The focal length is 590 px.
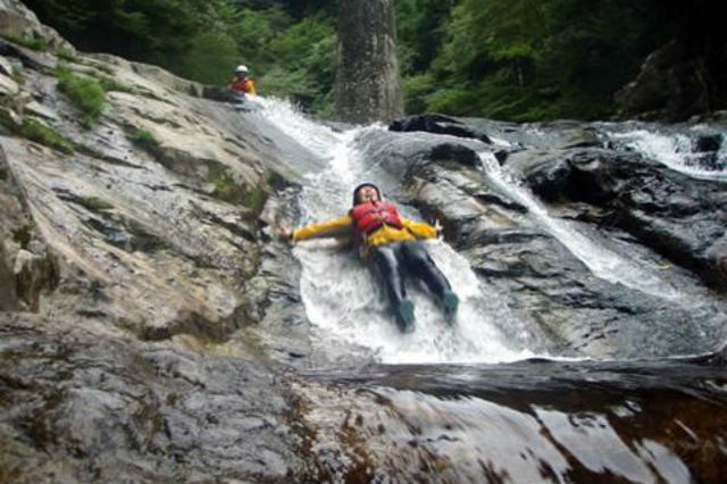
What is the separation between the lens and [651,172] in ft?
27.1

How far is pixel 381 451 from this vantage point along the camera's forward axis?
2.36 metres

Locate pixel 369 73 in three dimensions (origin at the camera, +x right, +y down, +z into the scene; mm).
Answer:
(142, -3832, 13305)

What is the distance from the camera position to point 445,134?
11.2 metres

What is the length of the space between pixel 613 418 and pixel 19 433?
8.16 feet

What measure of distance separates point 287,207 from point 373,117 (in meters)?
6.10

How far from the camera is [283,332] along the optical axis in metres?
5.63

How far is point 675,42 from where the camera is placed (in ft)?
41.6

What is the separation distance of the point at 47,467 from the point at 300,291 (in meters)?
4.62

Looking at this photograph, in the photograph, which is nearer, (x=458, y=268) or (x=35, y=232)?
(x=35, y=232)

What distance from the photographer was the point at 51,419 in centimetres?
197

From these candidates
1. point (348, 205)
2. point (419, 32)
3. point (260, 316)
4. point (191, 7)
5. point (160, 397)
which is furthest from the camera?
point (419, 32)

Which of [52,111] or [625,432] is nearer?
[625,432]

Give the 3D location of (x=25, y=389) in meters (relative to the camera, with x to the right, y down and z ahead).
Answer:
(-1.20, 0.52, 2.08)

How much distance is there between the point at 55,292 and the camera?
147 inches

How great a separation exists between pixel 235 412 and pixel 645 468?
1756mm

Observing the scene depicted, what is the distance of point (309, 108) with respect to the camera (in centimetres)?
2014

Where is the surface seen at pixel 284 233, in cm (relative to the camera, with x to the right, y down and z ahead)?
(-95, -10, 706)

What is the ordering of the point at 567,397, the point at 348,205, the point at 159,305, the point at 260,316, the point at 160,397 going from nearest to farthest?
the point at 160,397, the point at 567,397, the point at 159,305, the point at 260,316, the point at 348,205

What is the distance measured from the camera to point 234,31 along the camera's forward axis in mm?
16844

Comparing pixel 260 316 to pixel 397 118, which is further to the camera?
pixel 397 118

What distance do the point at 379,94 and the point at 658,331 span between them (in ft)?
29.4

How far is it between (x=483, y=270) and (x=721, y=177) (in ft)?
15.2
